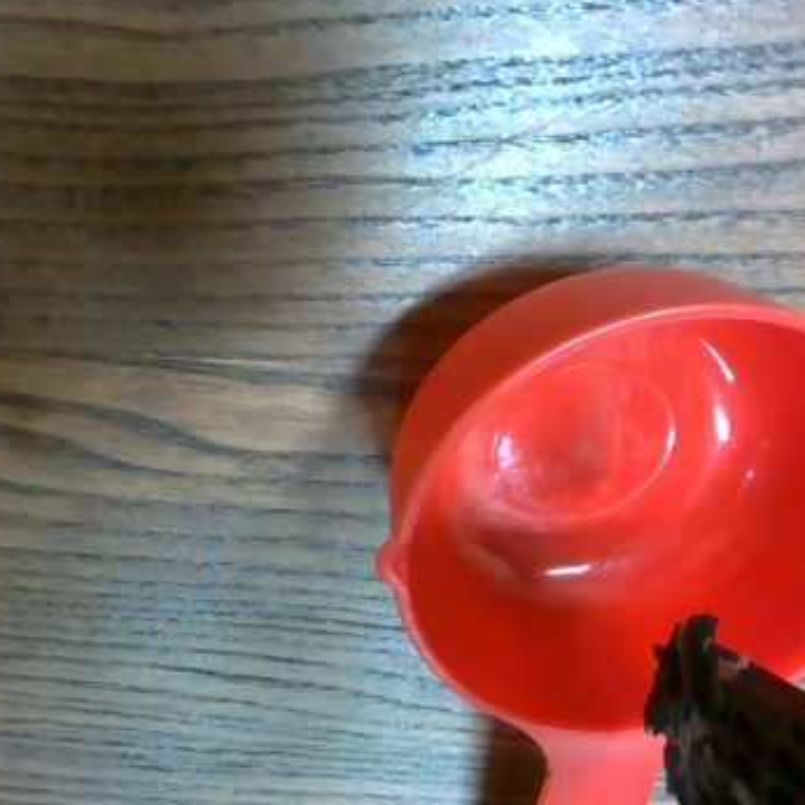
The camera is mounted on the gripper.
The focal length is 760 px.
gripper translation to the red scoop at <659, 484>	0.055 meters right, then 0.010 meters up, then 0.029 meters forward.
